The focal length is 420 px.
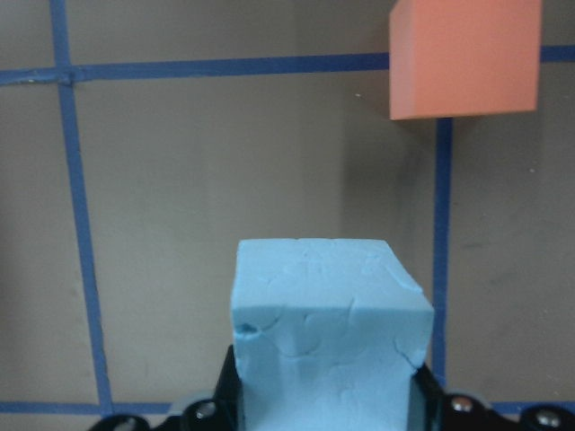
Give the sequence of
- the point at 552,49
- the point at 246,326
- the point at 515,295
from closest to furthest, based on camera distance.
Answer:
the point at 246,326, the point at 552,49, the point at 515,295

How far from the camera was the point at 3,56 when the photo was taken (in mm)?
267

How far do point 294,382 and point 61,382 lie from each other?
0.264 metres

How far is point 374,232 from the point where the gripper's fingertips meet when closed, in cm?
13.4

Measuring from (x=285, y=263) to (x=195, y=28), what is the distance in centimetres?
18.4

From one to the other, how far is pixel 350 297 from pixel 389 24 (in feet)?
0.645

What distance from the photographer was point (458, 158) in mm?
267

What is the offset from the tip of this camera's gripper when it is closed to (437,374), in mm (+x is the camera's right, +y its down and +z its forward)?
(93, 55, 135)

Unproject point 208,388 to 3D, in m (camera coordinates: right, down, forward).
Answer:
(-0.059, 0.126, 0.306)

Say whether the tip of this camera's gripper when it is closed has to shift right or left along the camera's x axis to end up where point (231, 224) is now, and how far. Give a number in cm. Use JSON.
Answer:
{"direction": "left", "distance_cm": 5.1}

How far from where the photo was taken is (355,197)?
0.900ft

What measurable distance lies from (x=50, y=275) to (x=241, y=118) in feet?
0.574

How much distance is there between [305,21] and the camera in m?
0.256

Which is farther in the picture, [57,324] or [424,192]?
[57,324]

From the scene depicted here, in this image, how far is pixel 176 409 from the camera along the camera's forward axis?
30.7 cm

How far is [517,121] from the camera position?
0.261 m

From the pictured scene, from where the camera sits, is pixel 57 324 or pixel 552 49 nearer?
pixel 552 49

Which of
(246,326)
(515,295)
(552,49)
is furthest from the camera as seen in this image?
(515,295)

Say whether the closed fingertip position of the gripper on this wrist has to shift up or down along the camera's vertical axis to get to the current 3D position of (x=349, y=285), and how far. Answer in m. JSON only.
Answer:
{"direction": "up", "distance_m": 0.036}

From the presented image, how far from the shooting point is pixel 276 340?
4.73 inches

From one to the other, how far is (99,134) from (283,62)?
0.423 ft

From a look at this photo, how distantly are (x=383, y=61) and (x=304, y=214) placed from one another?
10.8 centimetres

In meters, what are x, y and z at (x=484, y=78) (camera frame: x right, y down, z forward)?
(0.093, -0.065, 0.199)

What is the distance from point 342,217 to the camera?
27.7 cm

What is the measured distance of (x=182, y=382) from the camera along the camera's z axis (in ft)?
1.002

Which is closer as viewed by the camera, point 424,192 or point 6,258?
point 424,192

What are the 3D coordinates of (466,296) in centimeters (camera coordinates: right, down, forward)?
(12.0, 5.5, 28.4)
